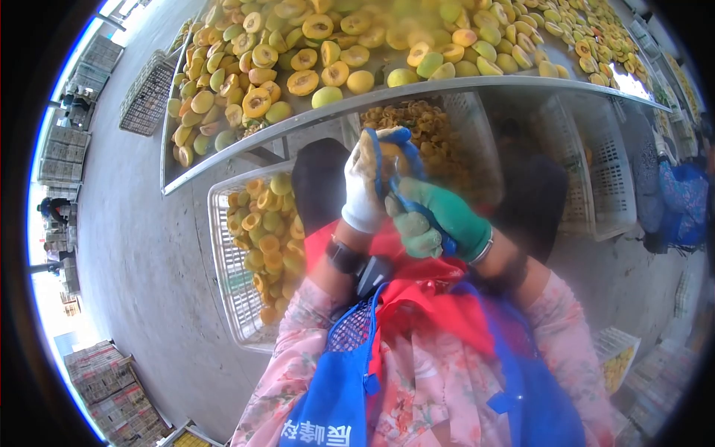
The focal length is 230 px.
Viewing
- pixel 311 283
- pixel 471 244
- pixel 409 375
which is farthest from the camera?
pixel 311 283

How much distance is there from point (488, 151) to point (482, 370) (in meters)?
0.508

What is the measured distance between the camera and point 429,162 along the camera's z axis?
62.3 cm

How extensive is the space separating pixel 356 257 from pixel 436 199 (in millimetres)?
141

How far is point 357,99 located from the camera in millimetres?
343

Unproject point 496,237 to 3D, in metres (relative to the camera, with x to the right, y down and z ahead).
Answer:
(0.155, 0.016, 0.265)

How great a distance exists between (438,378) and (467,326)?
0.067 metres

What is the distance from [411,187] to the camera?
10.28 inches

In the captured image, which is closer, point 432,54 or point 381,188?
point 381,188

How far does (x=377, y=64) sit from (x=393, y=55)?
0.146ft

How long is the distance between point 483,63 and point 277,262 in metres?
0.727

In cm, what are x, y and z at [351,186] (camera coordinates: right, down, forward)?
(-3.0, -5.0, 29.3)

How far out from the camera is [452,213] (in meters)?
0.252

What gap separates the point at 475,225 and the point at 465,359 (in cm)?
15.4

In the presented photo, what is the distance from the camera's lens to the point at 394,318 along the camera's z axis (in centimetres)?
24.0

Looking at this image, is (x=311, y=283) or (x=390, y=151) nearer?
(x=390, y=151)

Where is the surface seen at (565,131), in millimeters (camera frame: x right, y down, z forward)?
(636, -316, 515)

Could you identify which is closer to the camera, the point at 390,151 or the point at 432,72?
the point at 390,151

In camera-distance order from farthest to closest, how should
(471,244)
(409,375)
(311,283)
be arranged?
(311,283), (471,244), (409,375)

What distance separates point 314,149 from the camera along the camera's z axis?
39.5cm

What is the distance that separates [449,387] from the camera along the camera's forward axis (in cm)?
14.9

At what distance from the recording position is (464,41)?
324mm

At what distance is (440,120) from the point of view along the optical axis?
2.302ft
